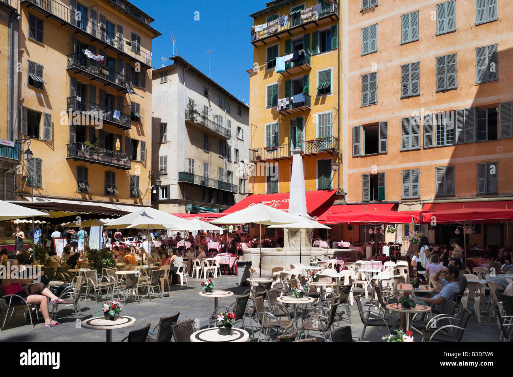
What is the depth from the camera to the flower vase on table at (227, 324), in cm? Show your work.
Opposite edges: (226, 311), (226, 335)
Real span parallel to the image plane ≈ 28.5 cm
Span in pixels = 335 − 311 = 24 px
Focal length ≈ 380 px
Distance from the camera = focal length × real span / span in pixels = 380 × 28.5 / 24 = 451.2 cm
